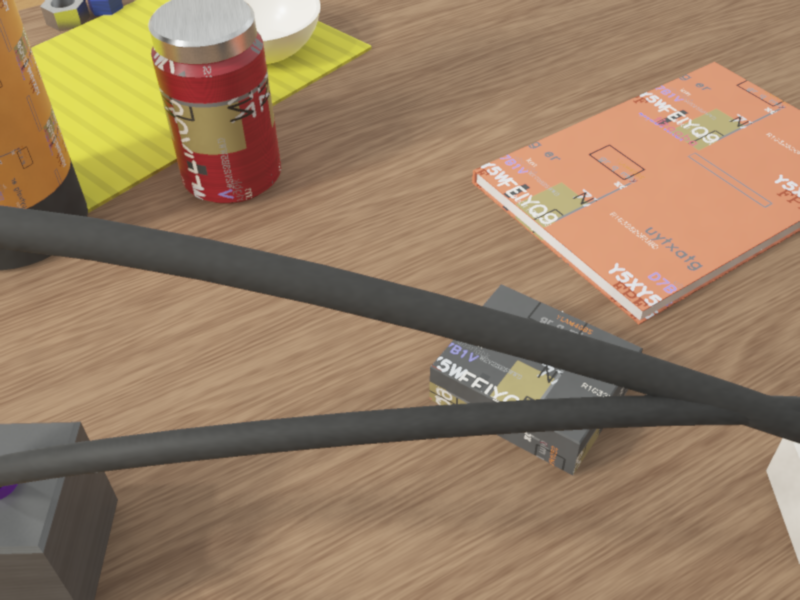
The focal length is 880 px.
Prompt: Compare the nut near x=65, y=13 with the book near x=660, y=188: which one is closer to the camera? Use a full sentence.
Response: The nut near x=65, y=13 and the book near x=660, y=188 differ in depth, and the closer of them is the book.

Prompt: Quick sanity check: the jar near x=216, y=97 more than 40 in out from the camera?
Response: no

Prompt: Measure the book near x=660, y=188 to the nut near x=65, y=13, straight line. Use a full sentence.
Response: A string stretched from the book near x=660, y=188 to the nut near x=65, y=13 would measure 19.9 in.

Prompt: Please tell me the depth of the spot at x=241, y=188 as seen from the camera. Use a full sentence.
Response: The camera sees the spot at x=241, y=188 at a depth of 22.3 in.

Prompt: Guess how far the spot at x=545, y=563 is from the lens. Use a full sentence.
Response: The photo places the spot at x=545, y=563 at a depth of 15.7 in.

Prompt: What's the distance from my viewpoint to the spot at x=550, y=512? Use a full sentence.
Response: From the viewpoint of this photo, the spot at x=550, y=512 is 16.4 in away.

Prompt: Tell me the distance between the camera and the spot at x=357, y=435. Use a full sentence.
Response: Seen from the camera, the spot at x=357, y=435 lies at a depth of 9.9 in.

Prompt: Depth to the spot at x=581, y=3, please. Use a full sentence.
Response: The spot at x=581, y=3 is at a depth of 29.8 in.

